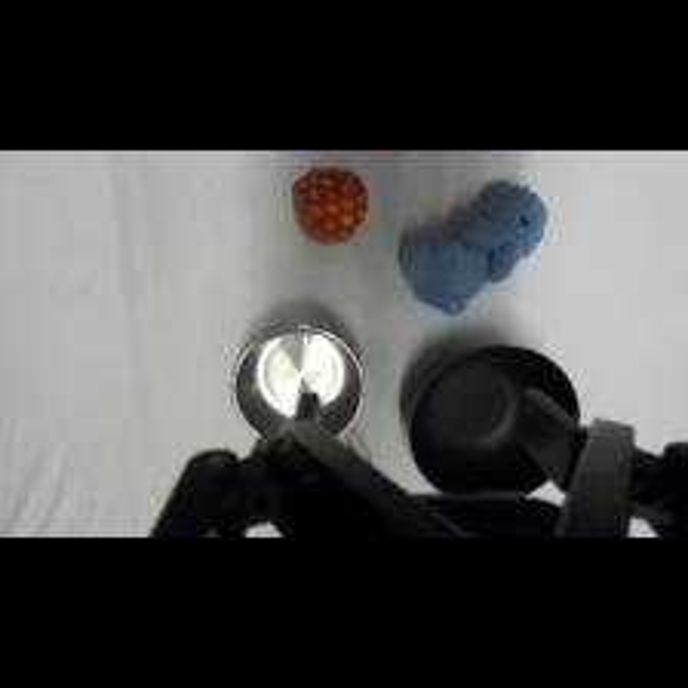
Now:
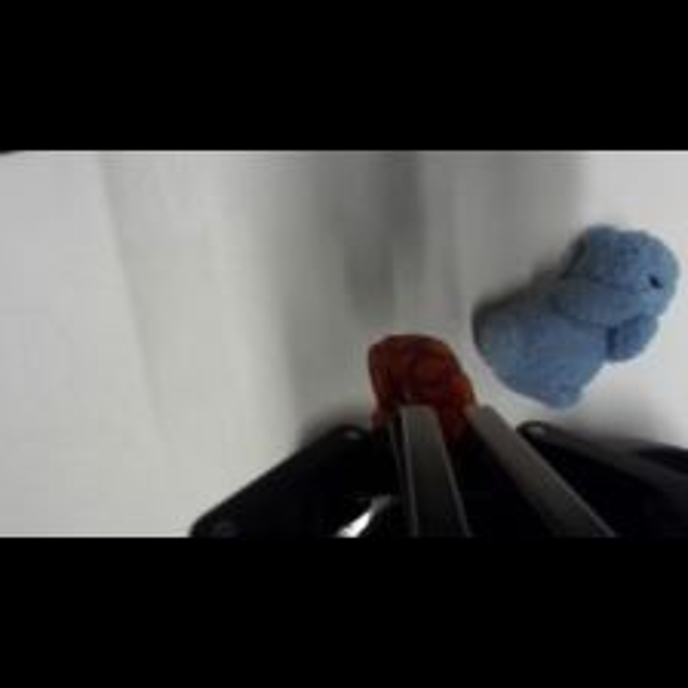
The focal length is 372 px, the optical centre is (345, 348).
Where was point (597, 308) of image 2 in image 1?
[482, 235]
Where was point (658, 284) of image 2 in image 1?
[526, 223]
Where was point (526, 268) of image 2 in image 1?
[445, 207]
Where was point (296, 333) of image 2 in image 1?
[259, 234]
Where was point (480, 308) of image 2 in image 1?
[406, 232]
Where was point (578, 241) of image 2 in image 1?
[485, 190]
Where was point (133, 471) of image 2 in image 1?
[110, 335]
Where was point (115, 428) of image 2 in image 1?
[97, 296]
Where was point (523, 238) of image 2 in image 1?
[445, 182]
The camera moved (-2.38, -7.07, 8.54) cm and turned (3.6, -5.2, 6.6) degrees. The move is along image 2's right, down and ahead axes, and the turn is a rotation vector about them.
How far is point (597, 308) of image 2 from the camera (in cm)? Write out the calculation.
In image 1: (482, 235)
Lens distortion: small
Corrected for the turn = (482, 235) rotated by (-3.6, 5.2, -6.6) degrees = (506, 239)
Disparity in x = 506 - 597 = -91 px
Pixels from centre = 506 - 345 = 161 px
Depth = (focal length * move right - pixels from centre * move ahead) / disparity = (372 * (-2.38) - 161 * 8.54) / (-91) = (-885.36 - 1374.94) / (-91) = -2260.3 / (-91) = 24.8 cm
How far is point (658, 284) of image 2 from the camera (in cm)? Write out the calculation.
In image 1: (526, 223)
Lens distortion: small
Corrected for the turn = (526, 223) rotated by (-3.6, 5.2, -6.6) degrees = (550, 221)
Disparity in x = 550 - 658 = -108 px
Pixels from centre = 550 - 345 = 205 px
Depth = (focal length * move right - pixels from centre * move ahead) / disparity = (372 * (-2.38) - 205 * 8.54) / (-108) = (-885.36 - 1750.7) / (-108) = -2636.06 / (-108) = 24.4 cm
